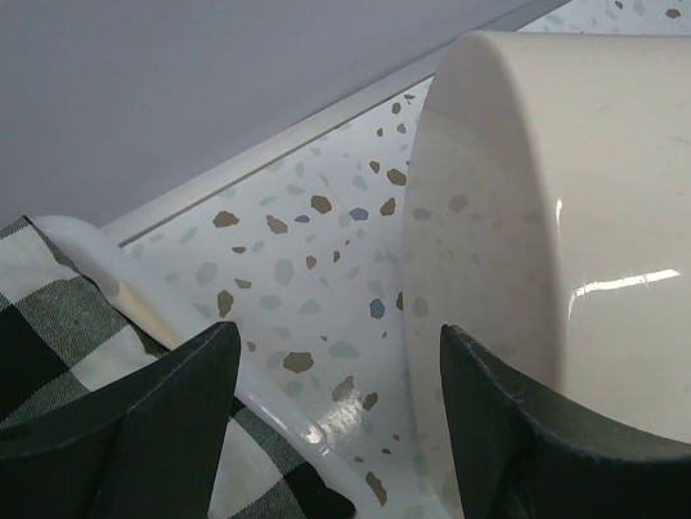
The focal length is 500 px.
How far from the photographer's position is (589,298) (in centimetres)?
13.9

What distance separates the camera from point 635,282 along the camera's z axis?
0.139 m

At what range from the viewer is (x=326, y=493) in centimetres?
22.8

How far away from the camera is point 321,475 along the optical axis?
0.233 metres

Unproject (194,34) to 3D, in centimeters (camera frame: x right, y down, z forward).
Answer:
(-9.6, -14.4, 32.0)

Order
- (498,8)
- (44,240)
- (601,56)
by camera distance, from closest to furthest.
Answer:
(601,56)
(44,240)
(498,8)

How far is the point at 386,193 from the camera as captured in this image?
1.393 ft

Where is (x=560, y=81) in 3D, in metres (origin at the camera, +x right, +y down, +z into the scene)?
(0.071, -0.059, 0.161)

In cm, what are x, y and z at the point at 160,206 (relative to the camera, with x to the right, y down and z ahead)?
(-15.1, -4.3, 41.3)

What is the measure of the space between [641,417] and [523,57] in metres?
0.122

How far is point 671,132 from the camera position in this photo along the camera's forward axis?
15.2 cm

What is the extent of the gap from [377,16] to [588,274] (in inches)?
13.81

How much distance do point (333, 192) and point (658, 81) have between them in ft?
0.931

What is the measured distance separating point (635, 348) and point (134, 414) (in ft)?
0.427

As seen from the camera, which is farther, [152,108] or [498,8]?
[498,8]

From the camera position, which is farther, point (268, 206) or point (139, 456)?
point (268, 206)

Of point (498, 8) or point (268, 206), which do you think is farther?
point (498, 8)

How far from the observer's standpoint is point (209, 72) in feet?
1.166

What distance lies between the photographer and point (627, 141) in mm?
150

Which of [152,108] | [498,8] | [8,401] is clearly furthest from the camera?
[498,8]

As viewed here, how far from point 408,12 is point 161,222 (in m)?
0.281

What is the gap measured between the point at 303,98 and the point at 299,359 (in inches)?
9.16

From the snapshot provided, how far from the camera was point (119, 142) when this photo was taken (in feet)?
1.173
